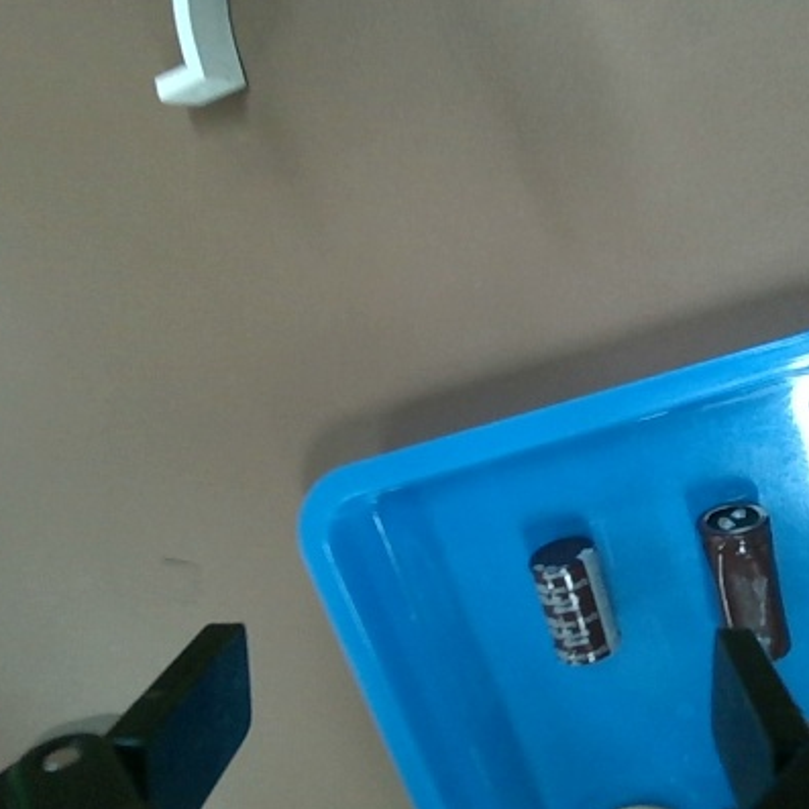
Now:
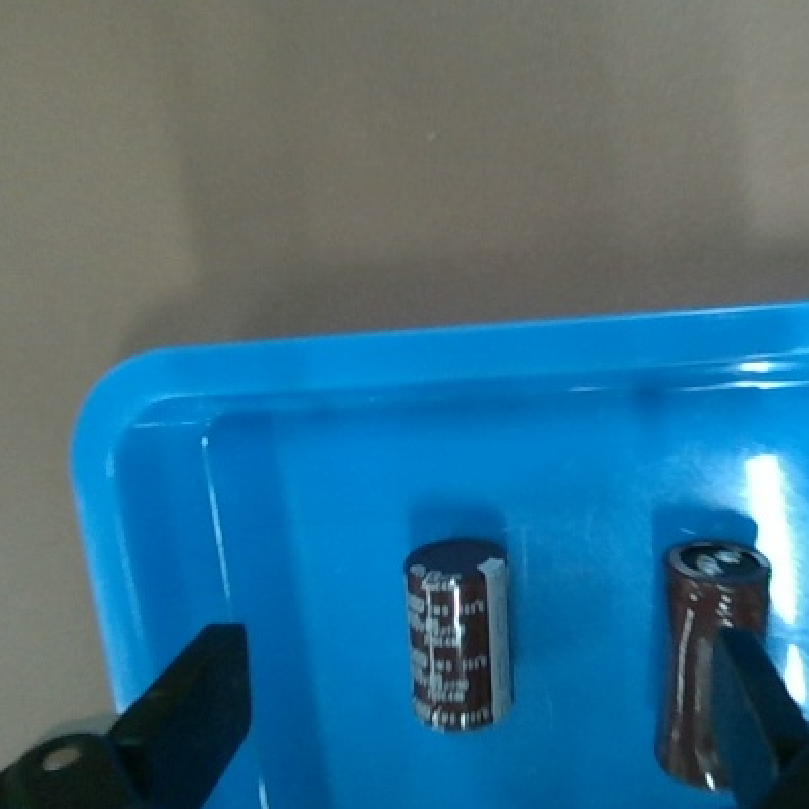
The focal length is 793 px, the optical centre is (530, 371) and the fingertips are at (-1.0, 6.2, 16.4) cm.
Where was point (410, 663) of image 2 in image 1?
[548, 627]
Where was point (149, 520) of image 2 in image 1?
[357, 575]
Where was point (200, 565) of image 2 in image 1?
[393, 596]
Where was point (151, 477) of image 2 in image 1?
[351, 546]
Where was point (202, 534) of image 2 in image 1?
[389, 575]
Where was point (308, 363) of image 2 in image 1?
[438, 457]
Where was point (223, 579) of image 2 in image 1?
[408, 601]
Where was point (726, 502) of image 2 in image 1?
[732, 474]
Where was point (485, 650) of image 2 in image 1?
[595, 608]
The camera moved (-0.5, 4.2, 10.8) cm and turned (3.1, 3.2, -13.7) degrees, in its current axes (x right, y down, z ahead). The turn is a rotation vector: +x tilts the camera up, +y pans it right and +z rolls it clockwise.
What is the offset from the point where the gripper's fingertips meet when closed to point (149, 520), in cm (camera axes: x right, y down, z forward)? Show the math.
Match in image 1: (357, 575)
Lens distortion: small
With the camera's turn undone = (357, 575) rotated by (-3.1, -3.2, 13.7) degrees = (257, 571)
Disparity in x = 257 - 149 = 108 px
Pixels from centre = 257 - 530 = -273 px
Depth = (focal length * move right - pixels from centre * move ahead) / disparity = (793 * (-0.5) - (-273) * 10.8) / 108 = (-396.5 - (-2948.4)) / 108 = 2551.9 / 108 = 23.6 cm
Right of the camera = (x - centre x) * depth / focal length = (149 - 530) * 23.6 / 793 = -11.3 cm
Down from the camera = (y - centre y) * depth / focal length = (520 - 371) * 23.6 / 793 = 4.4 cm
Offset = (right, down, depth) - fingertips = (-11.3, 4.4, 23.6) - (-1.0, 6.2, 16.4) = (-10.3, -1.8, 7.2) cm
Between the fingers? no
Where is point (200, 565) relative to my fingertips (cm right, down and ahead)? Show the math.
Match in image 1: (393, 596)
Lens distortion: small
With the camera's turn undone = (393, 596) rotated by (-3.1, -3.2, 13.7) degrees = (288, 600)
Disparity in x = 288 - 200 = 88 px
Pixels from centre = 288 - 530 = -242 px
Depth = (focal length * move right - pixels from centre * move ahead) / disparity = (793 * (-0.5) - (-242) * 10.8) / 88 = (-396.5 - (-2613.6)) / 88 = 2217.1 / 88 = 25.2 cm
Right of the camera = (x - centre x) * depth / focal length = (200 - 530) * 25.2 / 793 = -10.5 cm
Down from the camera = (y - centre y) * depth / focal length = (565 - 371) * 25.2 / 793 = 6.2 cm
Offset = (right, down, depth) - fingertips = (-10.5, 6.2, 25.2) - (-1.0, 6.2, 16.4) = (-9.5, 0.0, 8.8) cm
Between the fingers? no
